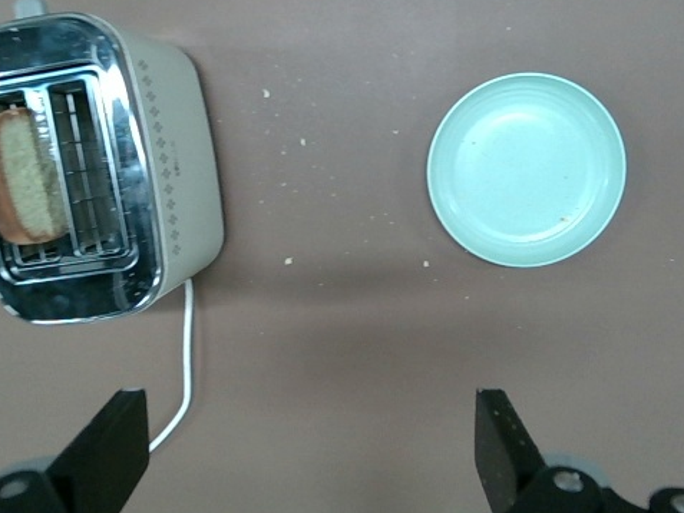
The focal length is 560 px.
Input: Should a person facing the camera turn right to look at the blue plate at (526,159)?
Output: no
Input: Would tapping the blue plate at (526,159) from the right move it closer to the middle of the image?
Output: yes
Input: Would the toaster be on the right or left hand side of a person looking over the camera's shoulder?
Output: left
